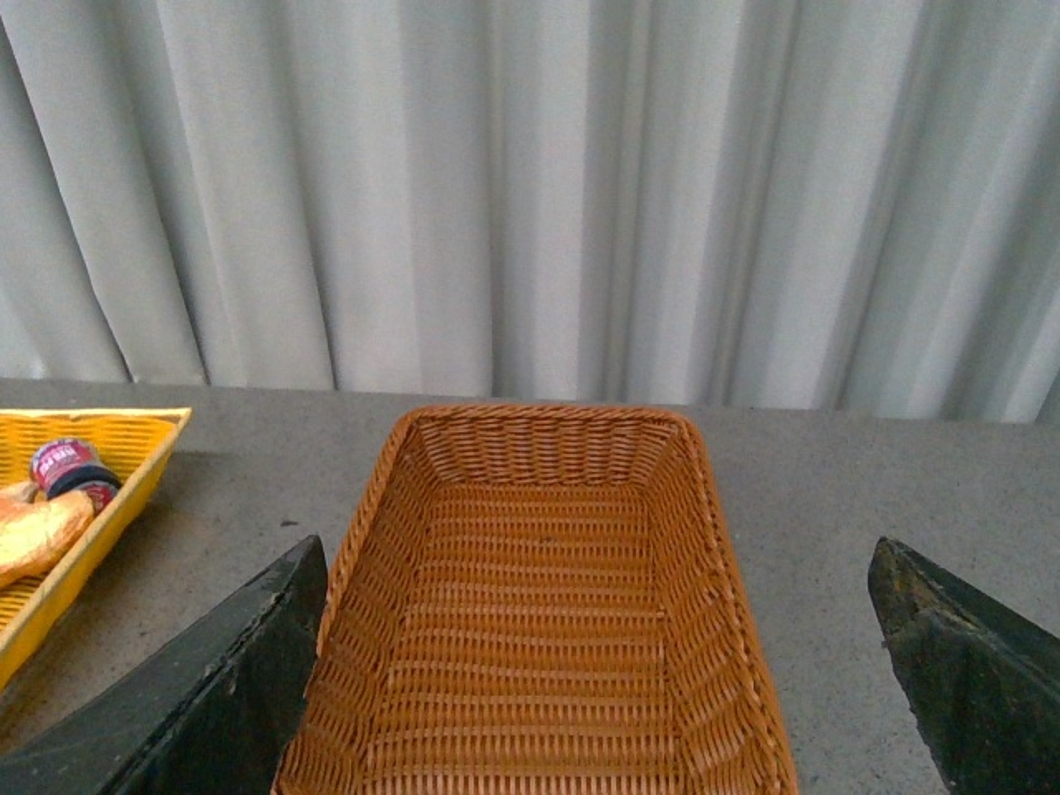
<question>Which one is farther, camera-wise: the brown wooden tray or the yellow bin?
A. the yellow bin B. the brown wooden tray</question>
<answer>A. the yellow bin</answer>
